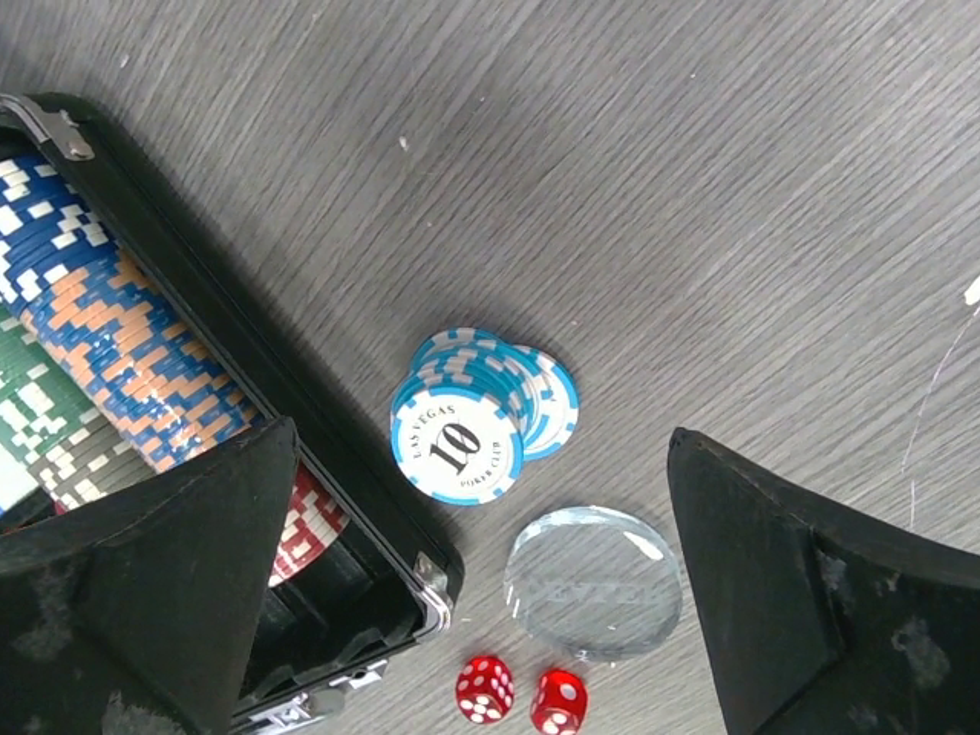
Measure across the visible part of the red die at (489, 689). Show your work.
Real size ≈ 2.2 cm
Edges: (457, 689), (513, 689)
Size in pixels = 513 - 457 = 56 px
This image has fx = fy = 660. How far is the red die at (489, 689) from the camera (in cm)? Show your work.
Depth = focal length × real size / size in pixels = 660 × 2.2 / 56 = 25.9 cm
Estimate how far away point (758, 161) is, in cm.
17.5
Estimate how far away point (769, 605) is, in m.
0.097
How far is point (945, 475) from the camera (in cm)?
19.9
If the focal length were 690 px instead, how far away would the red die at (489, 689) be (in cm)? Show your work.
Depth = focal length × real size / size in pixels = 690 × 2.2 / 56 = 27.1 cm
